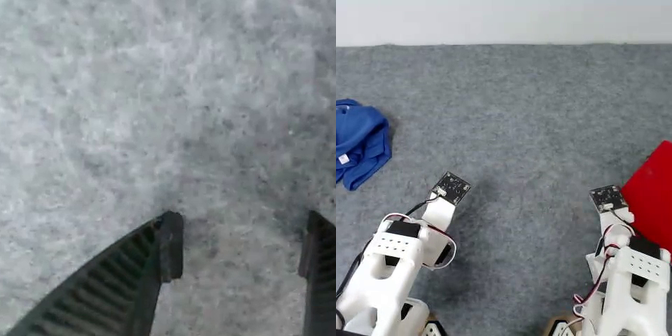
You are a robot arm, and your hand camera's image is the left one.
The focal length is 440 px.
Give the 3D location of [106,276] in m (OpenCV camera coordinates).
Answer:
(-0.014, 0.026, 0.106)

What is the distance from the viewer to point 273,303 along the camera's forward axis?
0.177 metres

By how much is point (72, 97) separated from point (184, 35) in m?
0.044

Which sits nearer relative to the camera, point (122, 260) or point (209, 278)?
point (122, 260)

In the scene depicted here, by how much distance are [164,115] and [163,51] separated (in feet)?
0.071

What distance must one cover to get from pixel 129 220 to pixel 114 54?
6.2cm

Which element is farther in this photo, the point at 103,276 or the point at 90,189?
the point at 90,189

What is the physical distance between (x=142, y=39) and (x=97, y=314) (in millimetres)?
88

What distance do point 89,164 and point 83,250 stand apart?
3.6 centimetres

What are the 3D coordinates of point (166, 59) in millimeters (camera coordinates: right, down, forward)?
(-1, -36, 145)

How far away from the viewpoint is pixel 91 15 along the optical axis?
5.59 inches

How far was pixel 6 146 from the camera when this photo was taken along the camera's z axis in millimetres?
161

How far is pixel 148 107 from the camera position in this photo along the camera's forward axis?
0.151 meters

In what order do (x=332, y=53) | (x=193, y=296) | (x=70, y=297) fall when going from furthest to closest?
(x=193, y=296) > (x=332, y=53) > (x=70, y=297)

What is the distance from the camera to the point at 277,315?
7.02 inches

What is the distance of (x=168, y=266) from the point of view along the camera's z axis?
126 mm

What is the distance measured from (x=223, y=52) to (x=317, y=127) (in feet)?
0.138

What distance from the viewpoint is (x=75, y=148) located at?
0.159 metres

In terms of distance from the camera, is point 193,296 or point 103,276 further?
point 193,296

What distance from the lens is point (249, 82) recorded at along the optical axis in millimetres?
146

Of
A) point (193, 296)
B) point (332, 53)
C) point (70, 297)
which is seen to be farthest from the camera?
point (193, 296)

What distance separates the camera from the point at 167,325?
0.183 meters

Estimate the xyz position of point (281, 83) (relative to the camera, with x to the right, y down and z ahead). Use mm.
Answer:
(38, -29, 145)
